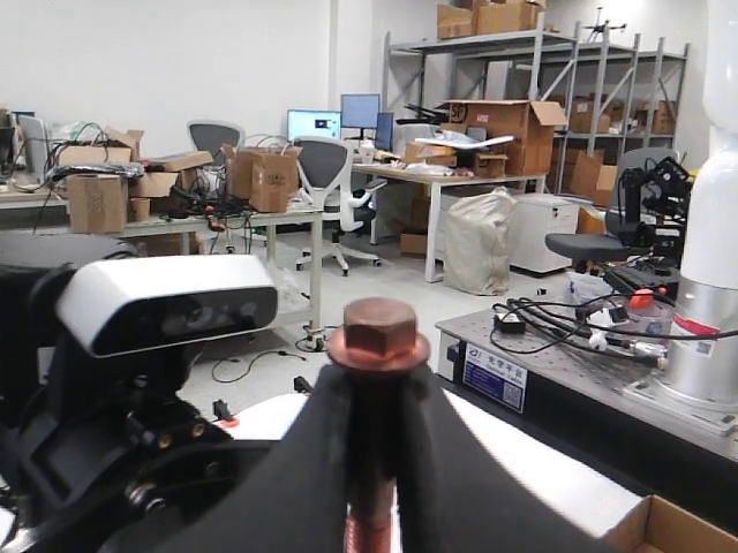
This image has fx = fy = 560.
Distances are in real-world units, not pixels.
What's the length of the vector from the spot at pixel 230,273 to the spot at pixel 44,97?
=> 15.3 feet
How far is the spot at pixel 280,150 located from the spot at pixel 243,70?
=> 7.8 feet
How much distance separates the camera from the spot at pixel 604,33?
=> 16.1 feet
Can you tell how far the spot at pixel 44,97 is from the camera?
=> 13.4 feet
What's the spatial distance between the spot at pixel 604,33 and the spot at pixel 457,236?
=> 8.0 feet
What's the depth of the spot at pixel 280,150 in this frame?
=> 9.5 feet
